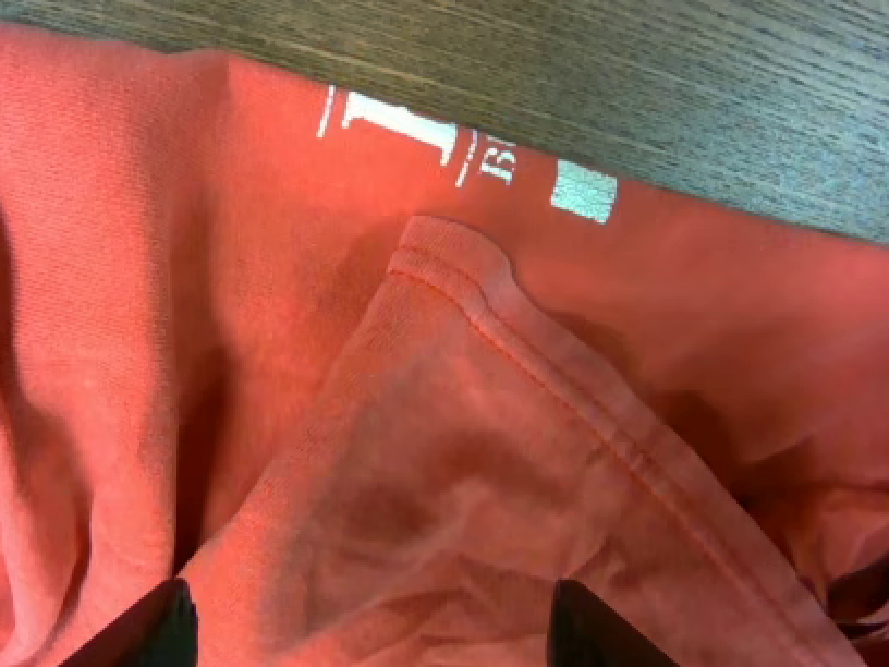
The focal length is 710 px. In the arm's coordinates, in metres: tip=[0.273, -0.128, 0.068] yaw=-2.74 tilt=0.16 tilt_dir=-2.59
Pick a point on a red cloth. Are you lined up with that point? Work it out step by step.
Red cloth: at (258, 338)
Spot straight below the gripper: (331, 421)
Offset right in the picture ≈ -0.013 m
Offset up in the picture ≈ 0.012 m
Picture right, in the arm's axes = (cos(yaw), sin(yaw)) = (cos(-2.74), sin(-2.74)) = (-0.920, -0.391)
Picture up, in the arm's axes = (-sin(yaw), cos(yaw)) = (0.391, -0.920)
Move = offset right × picture right + offset up × picture up = -0.013 × (-0.920, -0.391) + 0.012 × (0.391, -0.920) = (0.017, -0.006) m
New position = tip + move = (0.273, -0.128) + (0.017, -0.006) = (0.290, -0.134) m
Distance to move = √(0.017² + (-0.006)²) = 0.018 m
Lined up (within 0.02 m)? 0.018 < 0.02, so yes
